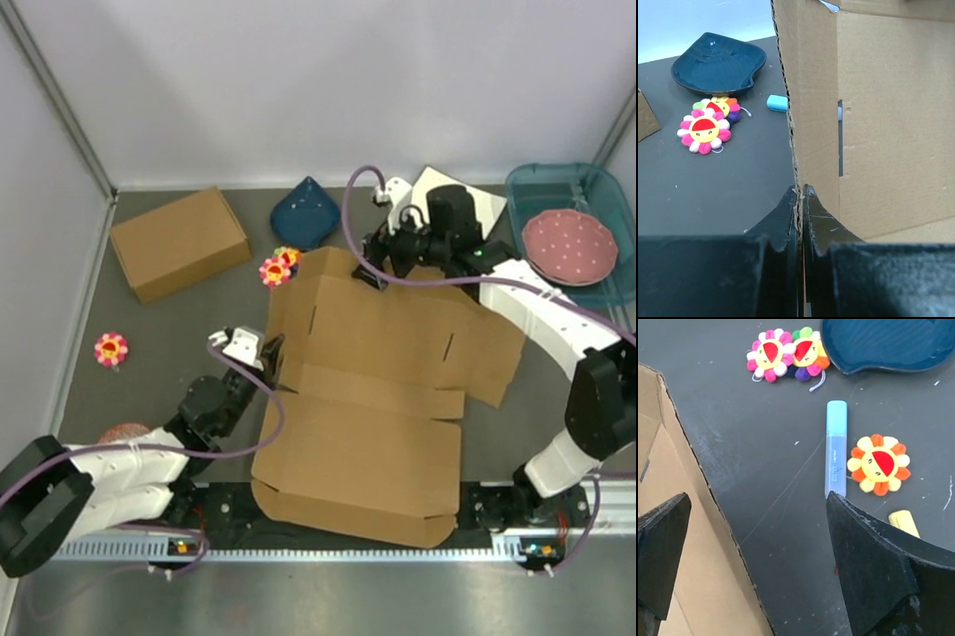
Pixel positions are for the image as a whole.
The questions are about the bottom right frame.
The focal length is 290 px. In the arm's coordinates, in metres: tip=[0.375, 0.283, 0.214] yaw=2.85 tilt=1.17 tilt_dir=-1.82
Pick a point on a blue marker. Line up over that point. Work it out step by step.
Blue marker: pixel (835, 448)
Where the gripper would land: (778, 527)
Gap right in the picture ≈ 0.068 m
Gap up in the picture ≈ 0.087 m
Picture right, in the arm's axes = (cos(yaw), sin(yaw)) = (cos(2.85), sin(2.85)) = (-0.958, 0.287)
Picture up, in the arm's axes = (-sin(yaw), cos(yaw)) = (-0.287, -0.958)
Move = gap right × picture right + gap up × picture up = 0.068 × (-0.958, 0.287) + 0.087 × (-0.287, -0.958) = (-0.090, -0.064) m
Goal = tip + move = (0.375, 0.283) + (-0.090, -0.064) = (0.285, 0.219) m
Length of the move = √((-0.090)² + (-0.064)²) = 0.110 m
Already lined up (within 0.02 m)? 0.110 ≥ 0.02, so no
